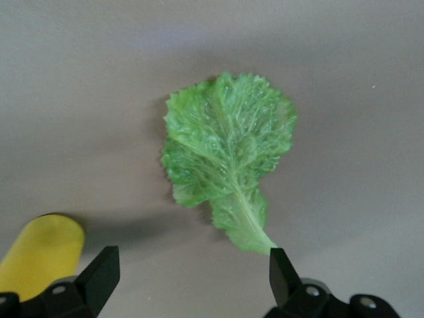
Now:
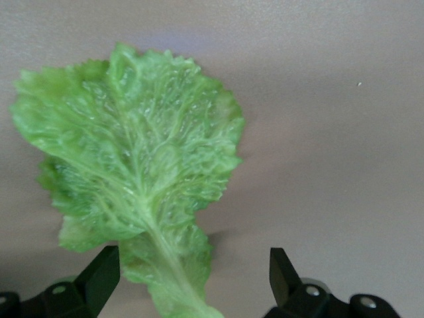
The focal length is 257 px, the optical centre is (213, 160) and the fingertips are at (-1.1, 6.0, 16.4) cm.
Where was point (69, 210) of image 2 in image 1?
[178, 180]
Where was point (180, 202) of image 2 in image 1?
[249, 173]
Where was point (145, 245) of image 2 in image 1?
[230, 202]
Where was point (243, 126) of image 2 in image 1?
[296, 121]
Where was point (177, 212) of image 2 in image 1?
[249, 180]
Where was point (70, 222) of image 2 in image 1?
[177, 188]
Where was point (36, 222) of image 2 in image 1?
[153, 189]
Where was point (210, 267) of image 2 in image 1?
[266, 217]
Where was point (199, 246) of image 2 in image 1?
[260, 202]
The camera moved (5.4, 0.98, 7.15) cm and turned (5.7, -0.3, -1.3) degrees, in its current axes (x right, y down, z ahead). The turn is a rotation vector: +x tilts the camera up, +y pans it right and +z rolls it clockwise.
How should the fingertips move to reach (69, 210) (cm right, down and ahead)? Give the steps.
Match in image 1: (178, 180)
Lens distortion: small
Corrected for the turn = (178, 180) rotated by (-5.7, 0.3, 1.3) degrees = (178, 205)
Parallax in x = 178 - 69 = 109 px
Pixels from centre = 178 - 213 = -35 px
Depth = (focal length * move right - pixels from centre * move ahead) / parallax = (257 * 5.4 - (-35) * 7.15) / 109 = (1387.8 - (-250.25)) / 109 = 1638.05 / 109 = 15.0 cm
Right of the camera = (x - centre x) * depth / focal length = (69 - 213) * 15.0 / 257 = -8.4 cm
Down from the camera = (y - centre y) * depth / focal length = (210 - 160) * 15.0 / 257 = 2.9 cm
Offset = (right, down, depth) - fingertips = (-8.4, 2.9, 15.0) - (-1.1, 6.0, 16.4) = (-7.3, -3.1, -1.4) cm
Is that point where the fingertips would close? no
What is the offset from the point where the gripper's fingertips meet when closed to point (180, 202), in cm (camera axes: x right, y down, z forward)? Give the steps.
Match in image 1: (249, 173)
Lens distortion: small
Corrected for the turn = (249, 173) rotated by (-5.7, 0.3, 1.3) degrees = (250, 200)
Parallax in x = 250 - 180 = 70 px
Pixels from centre = 250 - 213 = 37 px
Depth = (focal length * move right - pixels from centre * move ahead) / parallax = (257 * 5.4 - 37 * 7.15) / 70 = (1387.8 - 264.55) / 70 = 1123.25 / 70 = 16.0 cm
Right of the camera = (x - centre x) * depth / focal length = (180 - 213) * 16.0 / 257 = -2.1 cm
Down from the camera = (y - centre y) * depth / focal length = (202 - 160) * 16.0 / 257 = 2.6 cm
Offset = (right, down, depth) - fingertips = (-2.1, 2.6, 16.0) - (-1.1, 6.0, 16.4) = (-1.0, -3.4, -0.4) cm
Is that point where the fingertips would close? no
